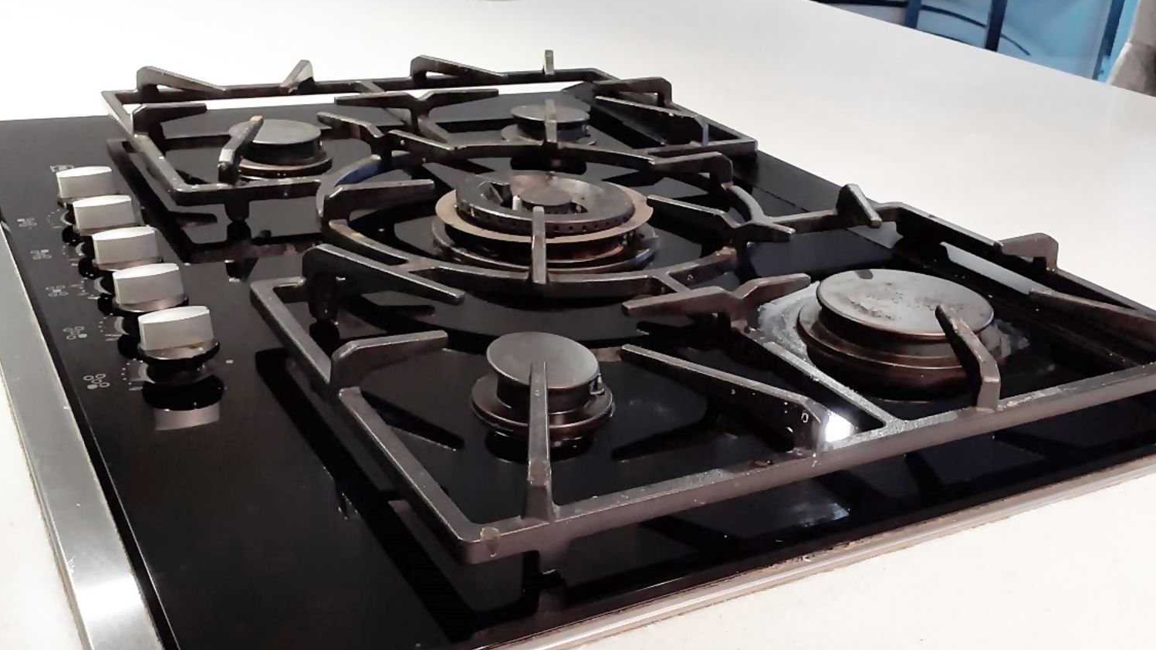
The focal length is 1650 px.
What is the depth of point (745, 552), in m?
0.729
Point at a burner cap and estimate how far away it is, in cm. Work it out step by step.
Position in the image: (567, 222)
Edge pixels: (437, 216), (653, 231)
Apparent span = sqrt((653 - 437)**2 + (231 - 216)**2) = 217 px
True span ~ 12.5 cm
Depth = focal length * true span / apparent span = 1650 * 12.5 / 217 = 95.0 cm
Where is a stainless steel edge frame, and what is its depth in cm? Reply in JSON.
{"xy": [131, 627], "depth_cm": 66.5}
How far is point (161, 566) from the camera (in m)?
0.686
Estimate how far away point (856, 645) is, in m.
0.702
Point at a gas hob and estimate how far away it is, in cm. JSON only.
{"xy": [508, 375], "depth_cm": 75.7}
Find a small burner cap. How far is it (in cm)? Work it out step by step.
Position in the image: (900, 302)
Edge pixels: (816, 293), (994, 311)
Apparent span = sqrt((994 - 816)**2 + (311 - 293)**2) = 179 px
True span ~ 9.4 cm
Depth = focal length * true span / apparent span = 1650 * 9.4 / 179 = 86.6 cm
